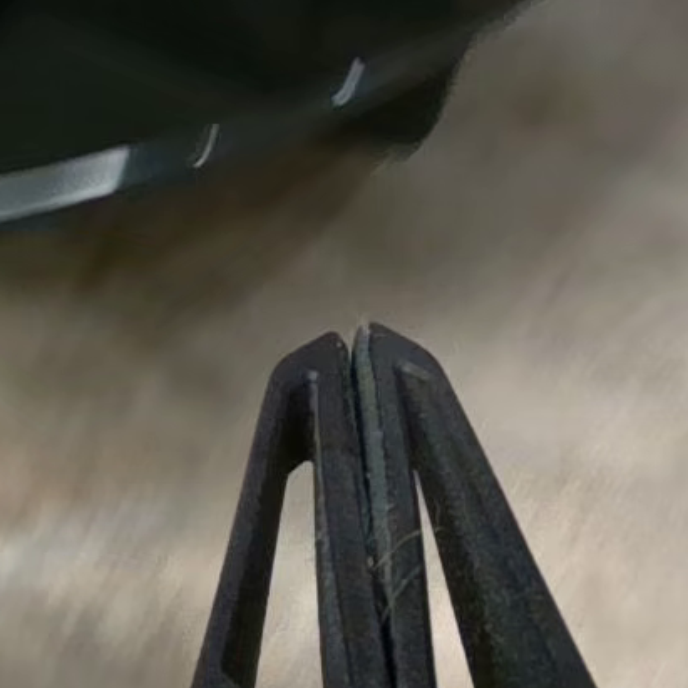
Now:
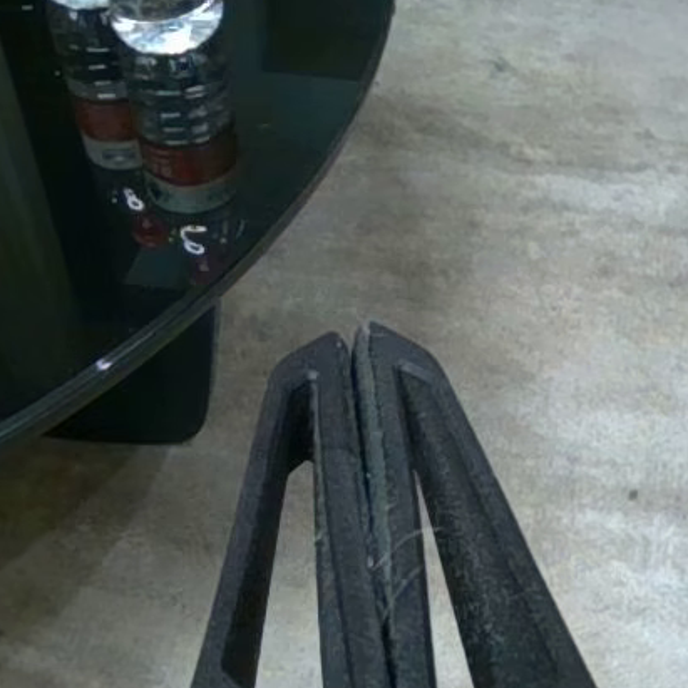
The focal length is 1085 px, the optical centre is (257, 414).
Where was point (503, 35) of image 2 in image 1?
out of view
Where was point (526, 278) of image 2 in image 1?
out of view
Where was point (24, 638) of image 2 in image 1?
[203, 317]
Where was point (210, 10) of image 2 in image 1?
out of view
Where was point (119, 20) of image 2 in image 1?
out of view
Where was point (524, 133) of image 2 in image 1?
out of view
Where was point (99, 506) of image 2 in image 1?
[298, 205]
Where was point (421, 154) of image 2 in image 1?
out of view
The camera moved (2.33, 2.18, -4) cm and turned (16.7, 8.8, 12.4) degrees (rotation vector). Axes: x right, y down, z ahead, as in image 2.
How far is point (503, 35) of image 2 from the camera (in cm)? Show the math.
Match in image 1: out of view, so can't triangulate
Depth ≈ 130.8 cm
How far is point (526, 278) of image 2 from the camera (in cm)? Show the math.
Match in image 1: out of view, so can't triangulate
Depth ≈ 107.8 cm
